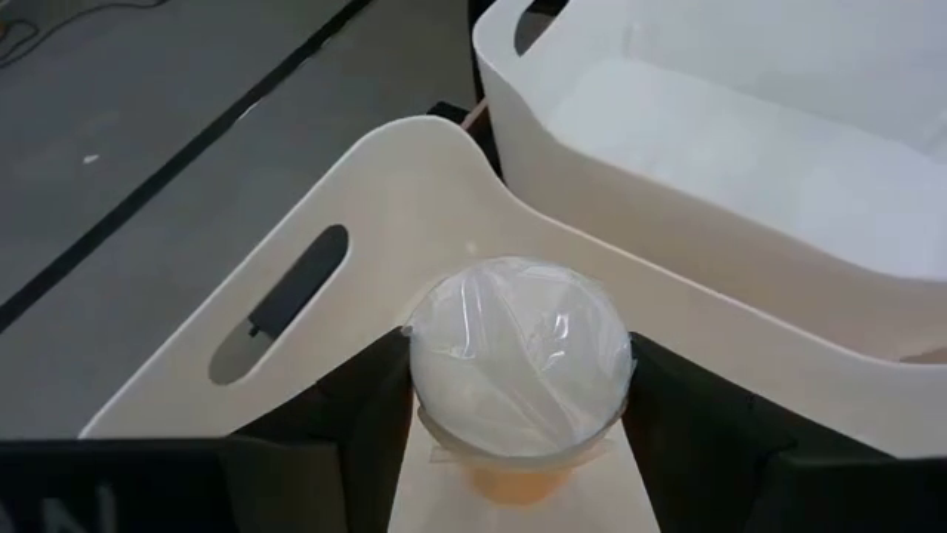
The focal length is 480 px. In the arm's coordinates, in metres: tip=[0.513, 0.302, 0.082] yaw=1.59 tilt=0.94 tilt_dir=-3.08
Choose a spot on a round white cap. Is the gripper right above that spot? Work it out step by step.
Round white cap: pixel (517, 354)
Going straight down, the gripper lands at: (522, 354)
Error right in the picture ~ -0.002 m
Error up in the picture ~ -0.007 m
Picture right, in the arm's axes = (cos(yaw), sin(yaw)) = (cos(1.59), sin(1.59)) = (-0.019, 1.000)
Picture up, in the arm's axes = (-sin(yaw), cos(yaw)) = (-1.000, -0.019)
Move = error right * picture right + error up * picture up = -0.002 * (-0.019, 1.000) + (-0.007) * (-1.000, -0.019) = (0.007, -0.002) m
Target = tip + move = (0.513, 0.302) + (0.007, -0.002) = (0.520, 0.300) m
Length of the move = sqrt(0.007**2 + (-0.002)**2) = 0.007 m
Lined up (within 0.02 m)? 0.007 < 0.02, so yes
